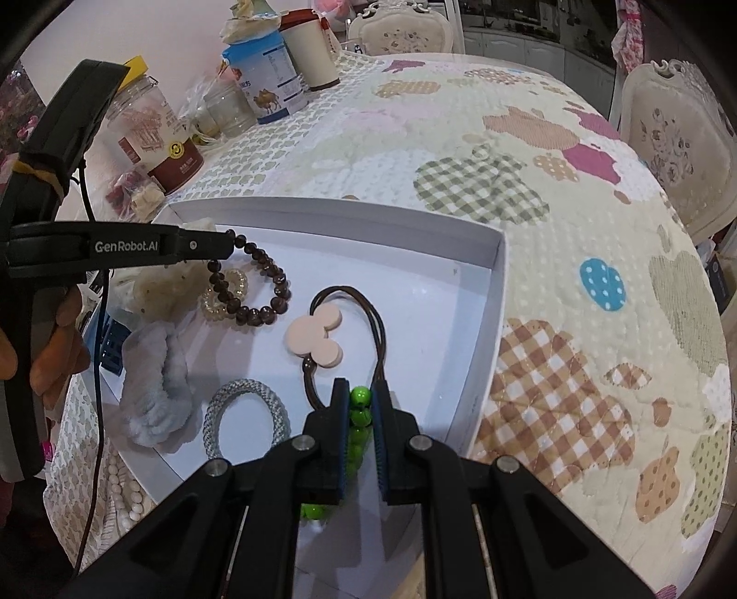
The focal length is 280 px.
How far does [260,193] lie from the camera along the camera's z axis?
0.263m

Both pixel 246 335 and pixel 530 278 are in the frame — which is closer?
pixel 530 278

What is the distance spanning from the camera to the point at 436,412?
12.7cm

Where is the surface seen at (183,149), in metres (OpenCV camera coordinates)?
(-0.281, -0.270, 0.339)

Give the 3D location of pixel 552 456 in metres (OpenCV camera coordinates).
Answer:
(0.097, 0.070, 0.101)

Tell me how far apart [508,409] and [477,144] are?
0.812 feet

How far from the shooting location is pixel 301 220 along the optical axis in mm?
200

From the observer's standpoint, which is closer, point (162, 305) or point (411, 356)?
point (411, 356)

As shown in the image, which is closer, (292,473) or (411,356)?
(292,473)

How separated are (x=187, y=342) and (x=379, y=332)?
14.3 centimetres

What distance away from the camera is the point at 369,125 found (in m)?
0.290

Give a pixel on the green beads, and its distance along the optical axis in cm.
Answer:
(357, 414), 12.4 cm

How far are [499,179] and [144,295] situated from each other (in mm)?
310

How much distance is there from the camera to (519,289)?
0.484ft

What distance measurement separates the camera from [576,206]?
6.53 inches

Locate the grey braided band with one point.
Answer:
(246, 414)

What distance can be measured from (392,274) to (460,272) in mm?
42

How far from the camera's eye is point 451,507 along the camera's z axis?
52 mm

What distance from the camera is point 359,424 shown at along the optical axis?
12.3 cm
